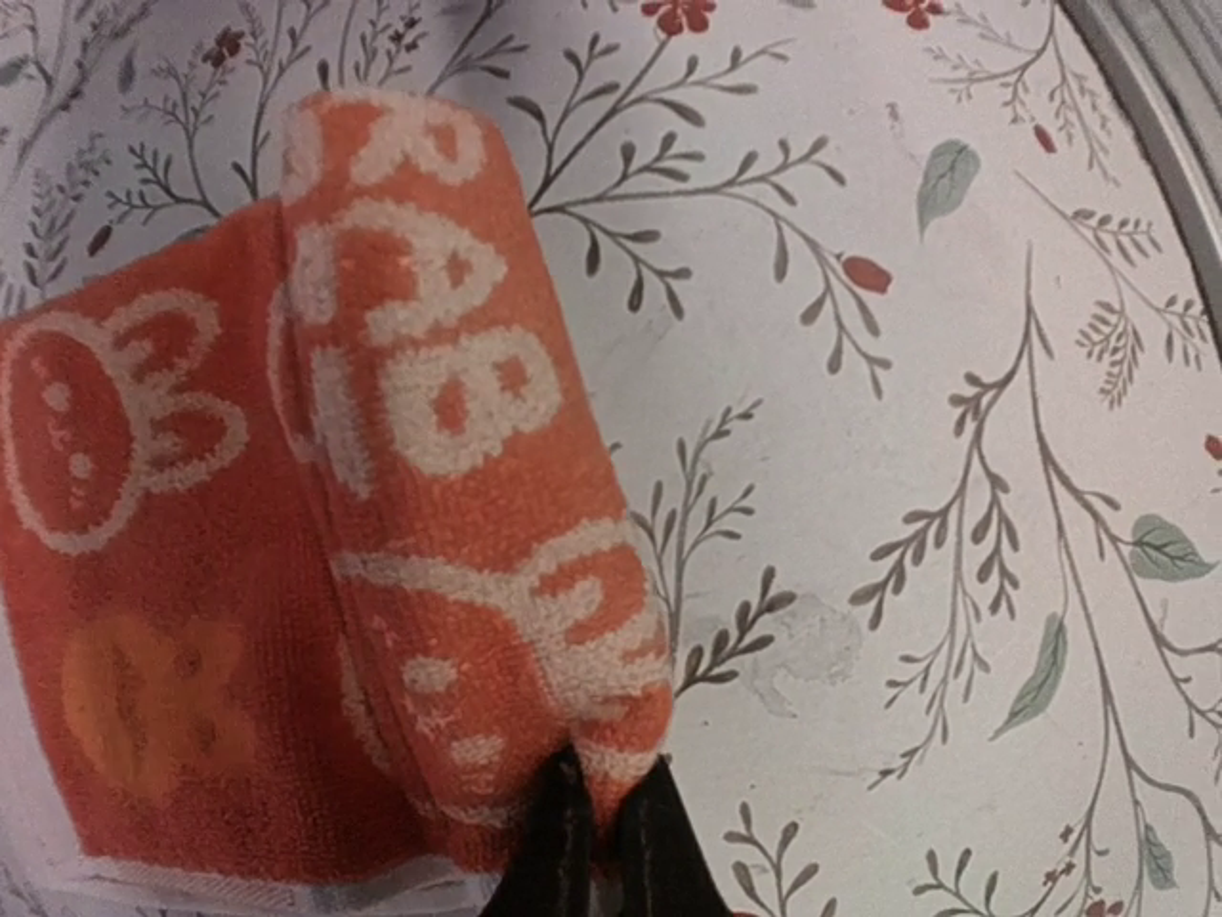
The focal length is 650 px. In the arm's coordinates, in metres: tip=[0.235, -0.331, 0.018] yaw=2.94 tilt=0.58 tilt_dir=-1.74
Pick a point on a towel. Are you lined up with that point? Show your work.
Towel: at (325, 381)
Spot straight below the gripper: (607, 778)
Error right in the picture ~ -0.033 m
Error up in the picture ~ 0.058 m
Picture right, in the arm's axes = (cos(yaw), sin(yaw)) = (cos(2.94), sin(2.94)) = (-0.980, 0.200)
Picture up, in the arm's axes = (-sin(yaw), cos(yaw)) = (-0.200, -0.980)
Move = error right * picture right + error up * picture up = -0.033 * (-0.980, 0.200) + 0.058 * (-0.200, -0.980) = (0.021, -0.063) m
Target = tip + move = (0.235, -0.331) + (0.021, -0.063) = (0.256, -0.394) m
Length of the move = sqrt(0.021**2 + (-0.063)**2) = 0.066 m
Lined up (within 0.02 m)? 0.066 >= 0.02, so no
